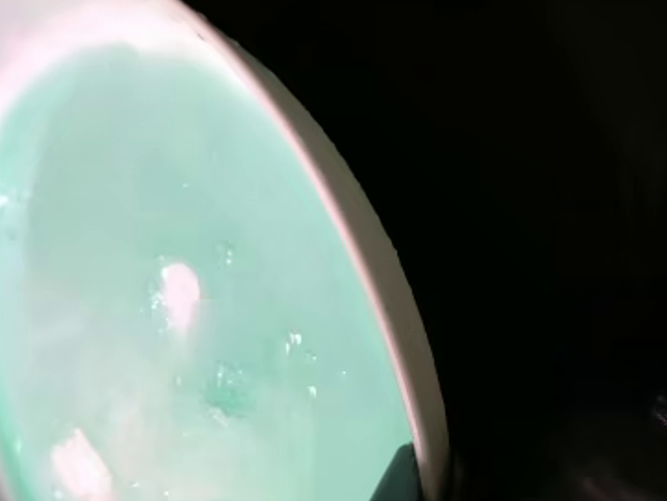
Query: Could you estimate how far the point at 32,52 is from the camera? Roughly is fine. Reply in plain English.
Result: The point at 32,52 sits about 16 centimetres away.
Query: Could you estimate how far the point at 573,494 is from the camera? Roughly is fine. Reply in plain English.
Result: The point at 573,494 sits about 12 centimetres away.
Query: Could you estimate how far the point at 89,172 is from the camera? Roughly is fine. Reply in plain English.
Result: The point at 89,172 sits about 16 centimetres away.
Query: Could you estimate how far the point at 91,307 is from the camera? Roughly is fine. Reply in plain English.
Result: The point at 91,307 sits about 17 centimetres away.
